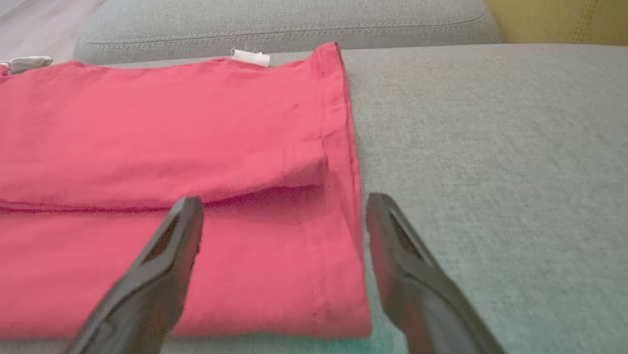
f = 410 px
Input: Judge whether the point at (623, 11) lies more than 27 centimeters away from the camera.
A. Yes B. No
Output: A
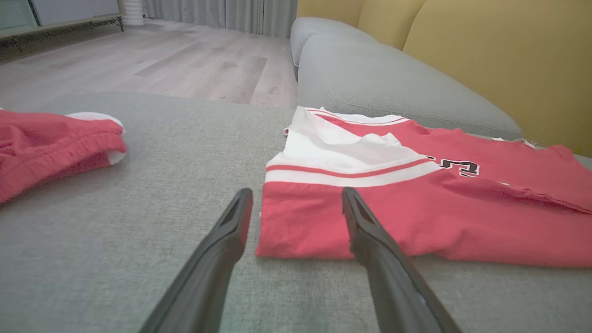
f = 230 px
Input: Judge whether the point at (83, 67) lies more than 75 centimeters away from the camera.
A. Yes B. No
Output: A
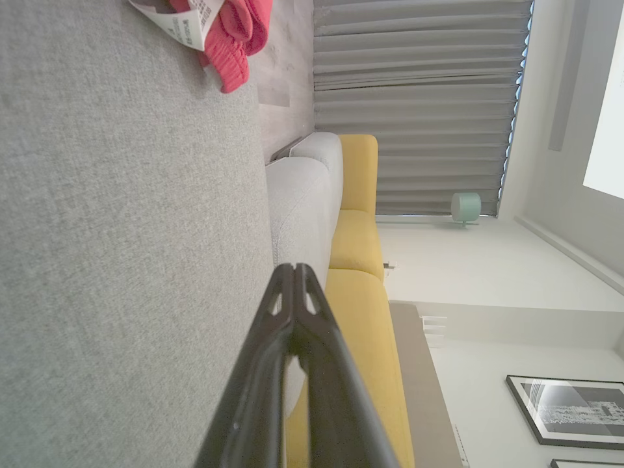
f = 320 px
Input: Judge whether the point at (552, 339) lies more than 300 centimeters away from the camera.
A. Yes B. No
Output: B
